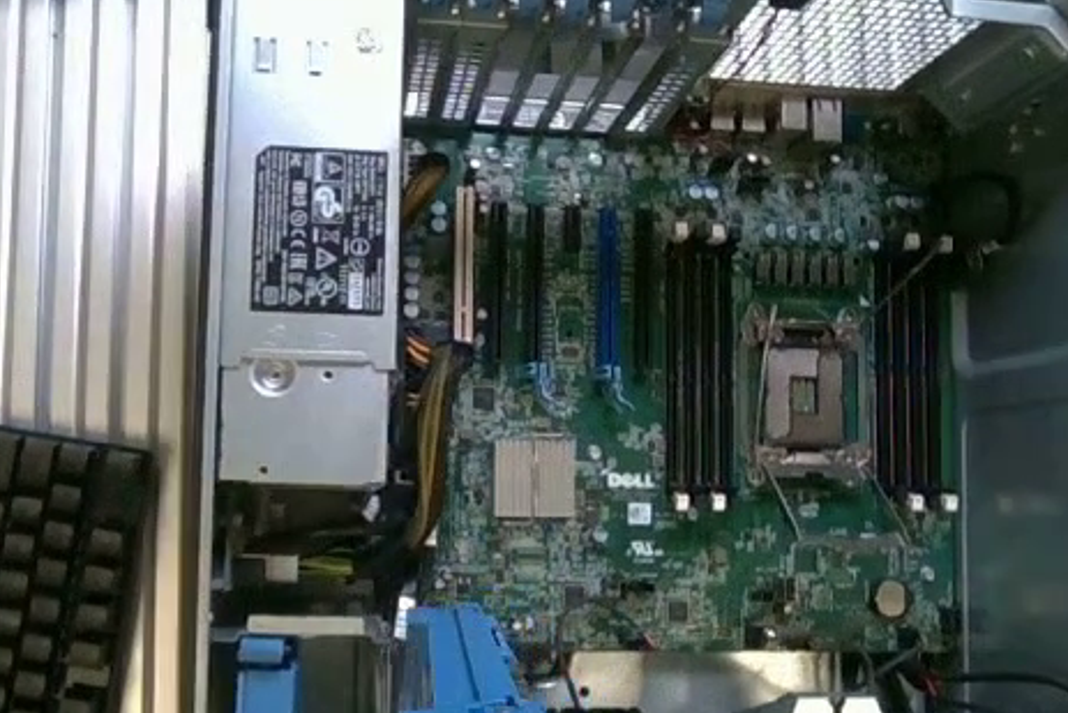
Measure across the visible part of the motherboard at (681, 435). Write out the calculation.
Actual span ≈ 28.9 cm
Edges: (676, 138), (686, 648)
Span in pixels = sqrt((686 - 676)^2 + (648 - 138)^2) = 510 px
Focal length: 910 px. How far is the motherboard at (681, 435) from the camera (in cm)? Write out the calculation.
Distance = focal length * actual span / span in pixels = 910 * 28.9 / 510 = 51.6 cm
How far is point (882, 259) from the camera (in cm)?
52.3
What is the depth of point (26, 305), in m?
0.502
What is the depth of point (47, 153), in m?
0.512
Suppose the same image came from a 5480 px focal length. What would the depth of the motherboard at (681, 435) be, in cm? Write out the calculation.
Distance = focal length * actual span / span in pixels = 5480 * 28.9 / 510 = 310.5 cm
